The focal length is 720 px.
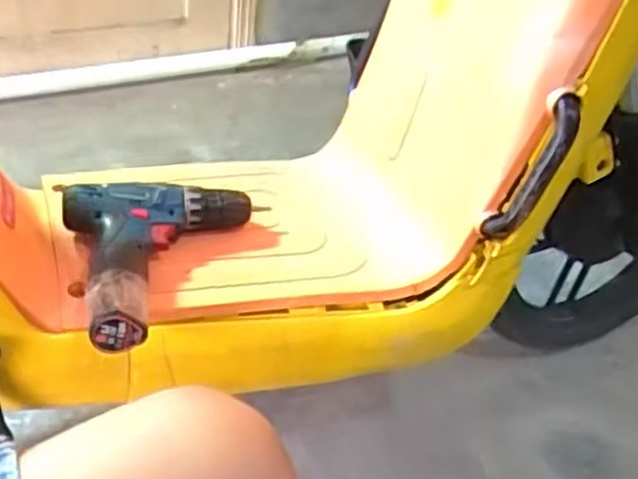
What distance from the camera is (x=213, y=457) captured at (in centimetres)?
31.5

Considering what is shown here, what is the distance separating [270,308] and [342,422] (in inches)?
11.44

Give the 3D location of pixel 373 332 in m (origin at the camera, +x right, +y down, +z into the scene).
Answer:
(0.052, 0.090, 0.698)

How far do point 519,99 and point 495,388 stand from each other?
424 millimetres

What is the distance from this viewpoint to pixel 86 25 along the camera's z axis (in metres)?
1.34

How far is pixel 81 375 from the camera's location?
62.7 cm

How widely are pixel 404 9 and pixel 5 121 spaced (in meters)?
0.81

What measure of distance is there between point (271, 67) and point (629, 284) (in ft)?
2.68

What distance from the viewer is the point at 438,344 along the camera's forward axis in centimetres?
72.5

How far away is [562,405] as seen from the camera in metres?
0.98

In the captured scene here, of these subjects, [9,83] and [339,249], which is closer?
[339,249]

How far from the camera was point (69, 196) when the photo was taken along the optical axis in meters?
0.67

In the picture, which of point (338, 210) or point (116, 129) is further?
point (116, 129)

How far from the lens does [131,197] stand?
67.7 centimetres

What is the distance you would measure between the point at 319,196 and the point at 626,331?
0.55 metres

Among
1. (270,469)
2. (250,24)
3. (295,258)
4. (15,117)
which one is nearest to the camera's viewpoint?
(270,469)

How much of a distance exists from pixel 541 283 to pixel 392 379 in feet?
1.31

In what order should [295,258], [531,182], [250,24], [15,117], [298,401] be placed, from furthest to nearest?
[250,24] → [15,117] → [298,401] → [295,258] → [531,182]

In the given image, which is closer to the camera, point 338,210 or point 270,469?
point 270,469

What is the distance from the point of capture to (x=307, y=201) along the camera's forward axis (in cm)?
80.2

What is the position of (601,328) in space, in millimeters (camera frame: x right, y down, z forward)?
(397, 126, 1052)

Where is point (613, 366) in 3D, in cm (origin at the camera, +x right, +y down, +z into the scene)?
(41.1, 17.8, 104.3)

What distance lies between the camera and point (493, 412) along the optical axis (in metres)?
0.94
